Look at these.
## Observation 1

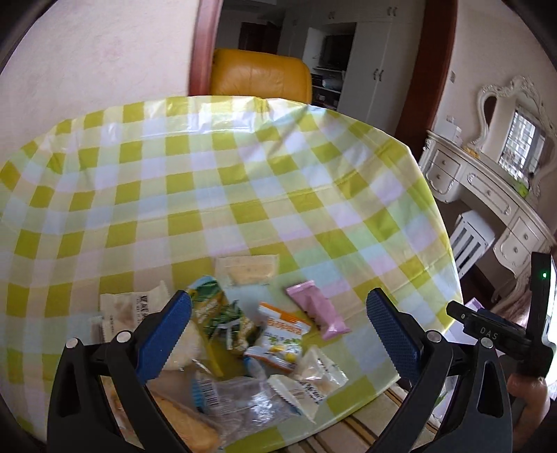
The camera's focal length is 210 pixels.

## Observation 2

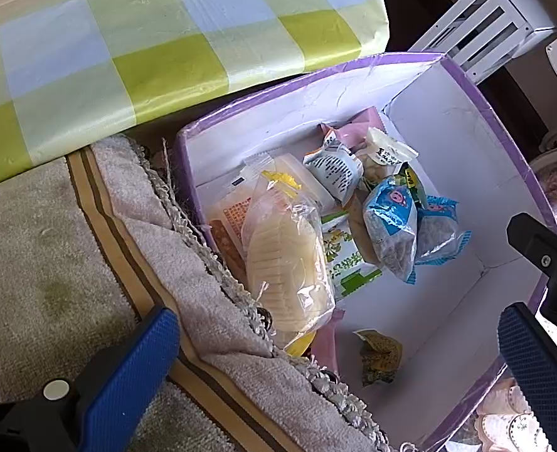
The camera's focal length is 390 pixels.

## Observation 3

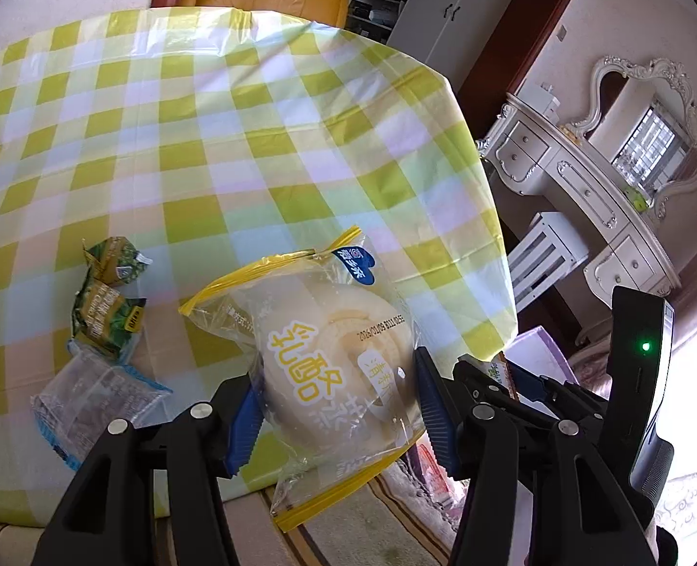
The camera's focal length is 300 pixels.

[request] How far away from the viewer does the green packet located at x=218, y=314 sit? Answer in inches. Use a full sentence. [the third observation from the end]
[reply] From where the picture was taken, the green packet located at x=218, y=314 is about 6.9 in away.
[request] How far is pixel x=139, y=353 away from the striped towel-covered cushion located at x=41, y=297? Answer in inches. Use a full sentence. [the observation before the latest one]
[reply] The estimated distance from the striped towel-covered cushion located at x=41, y=297 to pixel x=139, y=353 is 1.6 in.
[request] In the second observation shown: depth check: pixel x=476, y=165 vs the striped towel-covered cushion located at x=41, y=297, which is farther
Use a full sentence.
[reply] Between pixel x=476, y=165 and the striped towel-covered cushion located at x=41, y=297, the greater distance from the camera belongs to pixel x=476, y=165.
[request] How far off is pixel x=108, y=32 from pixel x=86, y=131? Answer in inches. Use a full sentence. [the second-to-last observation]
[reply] A straight line from pixel x=86, y=131 to pixel x=108, y=32 would be 2.4 in long.
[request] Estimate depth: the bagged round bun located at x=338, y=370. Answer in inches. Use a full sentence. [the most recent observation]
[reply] The z-distance from the camera to the bagged round bun located at x=338, y=370 is 3.9 in.
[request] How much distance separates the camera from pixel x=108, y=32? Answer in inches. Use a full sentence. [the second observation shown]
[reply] Relative to the camera, pixel x=108, y=32 sits at a depth of 7.0 in.
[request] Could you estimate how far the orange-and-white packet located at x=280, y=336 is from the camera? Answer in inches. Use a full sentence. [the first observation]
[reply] The estimated depth of the orange-and-white packet located at x=280, y=336 from the camera is 7.5 in.
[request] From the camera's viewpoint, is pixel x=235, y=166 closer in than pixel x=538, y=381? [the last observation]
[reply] no
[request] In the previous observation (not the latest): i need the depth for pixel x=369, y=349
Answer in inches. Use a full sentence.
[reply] From the look of it, pixel x=369, y=349 is 12.2 in from the camera.
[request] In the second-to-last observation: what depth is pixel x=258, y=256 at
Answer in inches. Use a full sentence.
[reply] Measured from the camera, pixel x=258, y=256 is 8.2 in away.
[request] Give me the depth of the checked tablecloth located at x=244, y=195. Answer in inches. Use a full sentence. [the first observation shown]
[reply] From the look of it, the checked tablecloth located at x=244, y=195 is 15.8 in from the camera.
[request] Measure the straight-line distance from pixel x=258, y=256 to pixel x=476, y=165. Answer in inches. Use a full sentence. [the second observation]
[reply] From pixel x=258, y=256 to pixel x=476, y=165 it is 11.7 in.
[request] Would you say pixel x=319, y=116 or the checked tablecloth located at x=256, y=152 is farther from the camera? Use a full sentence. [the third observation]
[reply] In terms of distance to the camera, between pixel x=319, y=116 and the checked tablecloth located at x=256, y=152 the larger belongs to pixel x=319, y=116.
